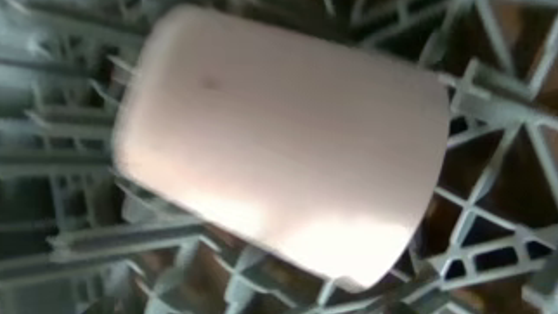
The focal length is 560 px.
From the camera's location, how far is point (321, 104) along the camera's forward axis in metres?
0.137

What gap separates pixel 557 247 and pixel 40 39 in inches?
12.07

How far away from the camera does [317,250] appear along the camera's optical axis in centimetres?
14.5

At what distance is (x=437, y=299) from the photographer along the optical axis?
0.215 metres

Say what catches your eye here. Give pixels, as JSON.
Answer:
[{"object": "pink cup", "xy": [279, 141]}]

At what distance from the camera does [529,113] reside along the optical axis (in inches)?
7.82

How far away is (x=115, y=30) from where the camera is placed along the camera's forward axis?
0.273m

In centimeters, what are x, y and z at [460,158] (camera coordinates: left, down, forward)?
(-6.8, 0.0, 21.7)

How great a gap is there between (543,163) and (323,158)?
101mm

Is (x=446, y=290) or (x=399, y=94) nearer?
(x=399, y=94)

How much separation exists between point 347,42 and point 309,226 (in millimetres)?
111

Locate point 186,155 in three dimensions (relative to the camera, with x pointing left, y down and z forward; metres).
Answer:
(0.023, -0.001, 0.137)

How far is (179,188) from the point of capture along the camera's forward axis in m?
0.144

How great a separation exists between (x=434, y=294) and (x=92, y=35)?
0.193 meters

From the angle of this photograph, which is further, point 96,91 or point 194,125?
point 96,91

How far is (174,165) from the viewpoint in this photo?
139 mm

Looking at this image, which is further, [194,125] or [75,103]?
[75,103]

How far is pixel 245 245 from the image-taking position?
0.885 ft
